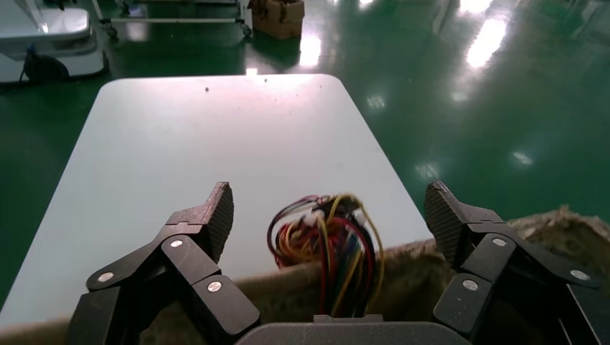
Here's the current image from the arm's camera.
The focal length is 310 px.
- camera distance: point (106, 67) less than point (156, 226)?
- no
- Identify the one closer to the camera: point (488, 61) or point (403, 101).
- point (403, 101)
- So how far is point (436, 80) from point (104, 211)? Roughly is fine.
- 229 centimeters
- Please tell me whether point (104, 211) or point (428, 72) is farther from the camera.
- point (428, 72)
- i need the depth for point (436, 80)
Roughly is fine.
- 225 centimeters
